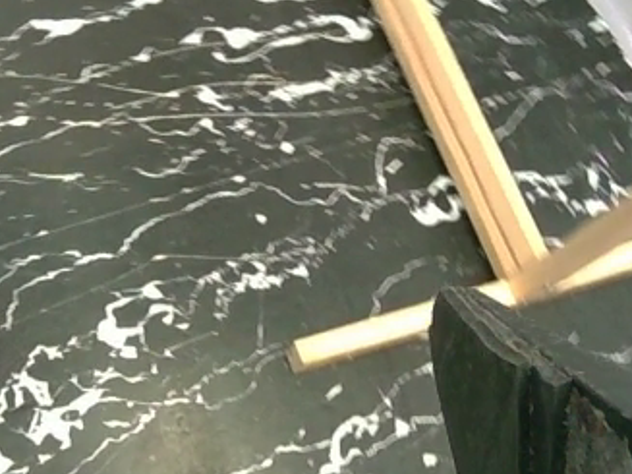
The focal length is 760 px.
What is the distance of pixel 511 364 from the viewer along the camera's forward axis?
0.363 ft

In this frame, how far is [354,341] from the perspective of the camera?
0.387 m

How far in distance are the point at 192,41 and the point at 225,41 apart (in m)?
0.020

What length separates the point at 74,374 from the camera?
0.373 meters

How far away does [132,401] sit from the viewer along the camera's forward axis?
375 mm

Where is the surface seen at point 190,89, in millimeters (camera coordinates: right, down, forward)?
(-75, -88, 447)

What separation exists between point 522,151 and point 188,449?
272 mm

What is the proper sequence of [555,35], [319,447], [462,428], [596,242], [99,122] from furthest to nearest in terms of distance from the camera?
[555,35]
[99,122]
[319,447]
[596,242]
[462,428]

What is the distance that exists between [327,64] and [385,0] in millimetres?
55

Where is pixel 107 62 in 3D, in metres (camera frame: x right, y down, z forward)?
(-0.124, -0.103, 0.441)

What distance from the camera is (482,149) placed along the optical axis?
428 mm

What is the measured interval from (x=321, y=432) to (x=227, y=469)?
5.2 cm

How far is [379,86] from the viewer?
47.9 centimetres

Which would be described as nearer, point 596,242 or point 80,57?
point 596,242

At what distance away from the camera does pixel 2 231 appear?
15.36 inches

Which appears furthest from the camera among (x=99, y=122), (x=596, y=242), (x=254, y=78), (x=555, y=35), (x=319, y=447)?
(x=555, y=35)

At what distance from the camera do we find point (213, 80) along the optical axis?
45.3 centimetres

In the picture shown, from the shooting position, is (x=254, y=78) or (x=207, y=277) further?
(x=254, y=78)

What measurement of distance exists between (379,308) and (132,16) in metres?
0.231

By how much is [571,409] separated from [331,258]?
1.101ft

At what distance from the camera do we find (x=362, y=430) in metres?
0.397

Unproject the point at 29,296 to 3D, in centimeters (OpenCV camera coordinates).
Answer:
(-14.7, 3.1, 38.1)
